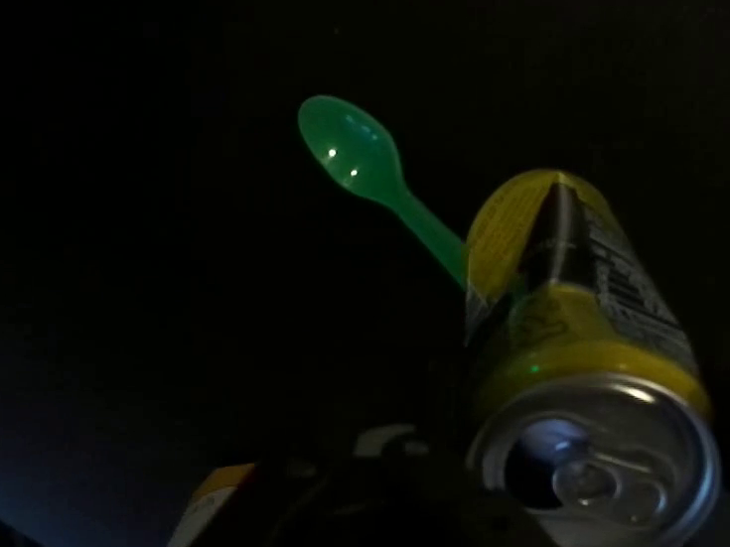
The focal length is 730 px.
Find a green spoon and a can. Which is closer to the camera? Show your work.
Green spoon: at (350, 143), depth: about 32.4 cm
Can: at (592, 443), depth: about 15.3 cm
Compare the depths: 15.3 < 32.4
Answer: can
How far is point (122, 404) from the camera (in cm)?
40.3
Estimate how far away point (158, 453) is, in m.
0.411
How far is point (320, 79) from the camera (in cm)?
32.1
